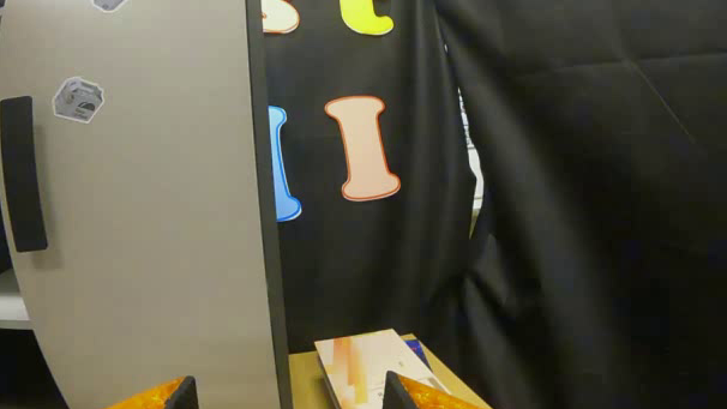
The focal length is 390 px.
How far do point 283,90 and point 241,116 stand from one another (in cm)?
59.3

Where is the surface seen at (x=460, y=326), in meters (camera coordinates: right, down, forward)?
(0.317, 0.427, 1.128)

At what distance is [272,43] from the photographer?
870mm

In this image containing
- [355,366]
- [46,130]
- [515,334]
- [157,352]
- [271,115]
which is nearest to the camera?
[46,130]

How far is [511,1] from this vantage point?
79.2 centimetres

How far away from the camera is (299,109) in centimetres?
90.3

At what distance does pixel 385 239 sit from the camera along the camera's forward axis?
1.020m

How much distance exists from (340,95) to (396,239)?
1.503 feet

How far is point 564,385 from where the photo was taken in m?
0.762

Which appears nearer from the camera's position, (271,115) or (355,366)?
(355,366)

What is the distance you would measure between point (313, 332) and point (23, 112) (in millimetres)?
893

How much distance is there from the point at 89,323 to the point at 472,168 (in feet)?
3.395

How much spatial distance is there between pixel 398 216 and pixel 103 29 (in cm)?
87.4

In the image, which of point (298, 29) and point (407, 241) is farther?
point (407, 241)

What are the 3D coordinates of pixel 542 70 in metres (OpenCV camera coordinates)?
(0.427, -0.346, 0.769)

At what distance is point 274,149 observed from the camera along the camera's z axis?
0.853 m

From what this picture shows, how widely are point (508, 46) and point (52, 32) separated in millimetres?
938

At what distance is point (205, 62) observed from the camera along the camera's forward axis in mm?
314

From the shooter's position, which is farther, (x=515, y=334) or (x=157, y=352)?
(x=515, y=334)

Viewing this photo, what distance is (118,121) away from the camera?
0.939ft

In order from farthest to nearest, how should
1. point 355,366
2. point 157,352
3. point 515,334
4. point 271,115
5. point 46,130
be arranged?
point 515,334
point 271,115
point 355,366
point 157,352
point 46,130

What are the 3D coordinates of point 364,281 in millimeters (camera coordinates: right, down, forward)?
(5, 231, 1003)

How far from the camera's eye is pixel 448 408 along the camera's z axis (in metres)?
0.114
